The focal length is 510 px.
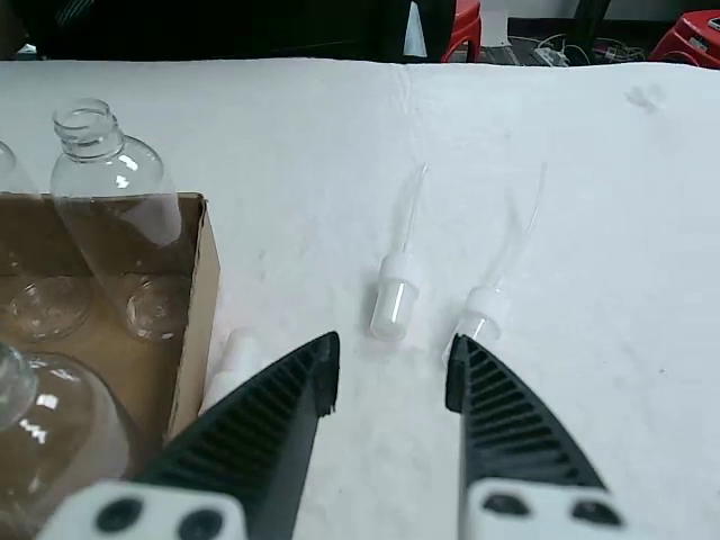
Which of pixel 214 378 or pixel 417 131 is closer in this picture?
pixel 214 378

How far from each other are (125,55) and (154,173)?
1.353ft

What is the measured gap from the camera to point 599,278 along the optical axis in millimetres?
290

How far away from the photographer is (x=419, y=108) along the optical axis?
397 millimetres

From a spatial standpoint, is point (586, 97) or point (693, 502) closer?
point (693, 502)

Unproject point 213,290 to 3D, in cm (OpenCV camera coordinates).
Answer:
(-7.2, 1.5, 26.2)

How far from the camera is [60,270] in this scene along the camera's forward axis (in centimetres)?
27.5

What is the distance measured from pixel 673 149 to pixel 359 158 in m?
0.234

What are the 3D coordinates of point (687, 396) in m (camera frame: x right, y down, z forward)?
(0.160, 0.065, 0.246)

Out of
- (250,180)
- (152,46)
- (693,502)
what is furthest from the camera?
(152,46)

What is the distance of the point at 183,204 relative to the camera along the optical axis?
0.227m

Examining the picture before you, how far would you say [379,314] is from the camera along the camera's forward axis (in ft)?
0.844

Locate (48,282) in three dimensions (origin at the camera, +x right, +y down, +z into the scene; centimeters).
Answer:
(-16.3, 1.1, 27.5)

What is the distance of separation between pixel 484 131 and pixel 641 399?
218mm

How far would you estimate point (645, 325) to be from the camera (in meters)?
0.270

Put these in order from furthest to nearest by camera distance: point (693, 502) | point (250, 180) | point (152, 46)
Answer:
point (152, 46) > point (250, 180) > point (693, 502)

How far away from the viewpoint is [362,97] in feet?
1.327

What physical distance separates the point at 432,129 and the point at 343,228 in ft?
0.407

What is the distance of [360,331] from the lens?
262 mm

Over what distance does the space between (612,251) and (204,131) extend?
28.7 cm

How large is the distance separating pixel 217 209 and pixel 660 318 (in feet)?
0.855

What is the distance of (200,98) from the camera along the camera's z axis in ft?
1.313

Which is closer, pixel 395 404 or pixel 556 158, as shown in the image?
pixel 395 404
